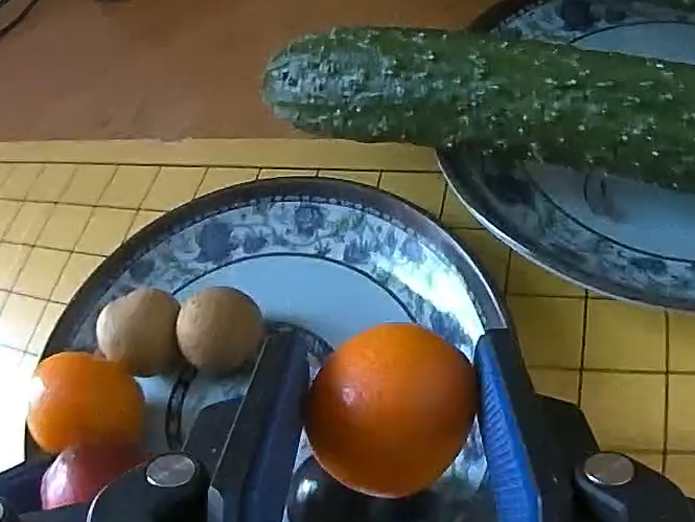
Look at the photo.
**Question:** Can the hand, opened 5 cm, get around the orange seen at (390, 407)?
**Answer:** Yes.

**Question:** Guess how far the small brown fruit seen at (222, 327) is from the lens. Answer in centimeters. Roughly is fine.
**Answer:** 17

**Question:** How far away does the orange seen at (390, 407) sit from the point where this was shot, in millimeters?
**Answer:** 106

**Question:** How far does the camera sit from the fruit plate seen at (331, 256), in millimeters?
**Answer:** 198

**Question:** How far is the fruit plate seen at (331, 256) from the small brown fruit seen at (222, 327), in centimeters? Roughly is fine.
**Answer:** 4

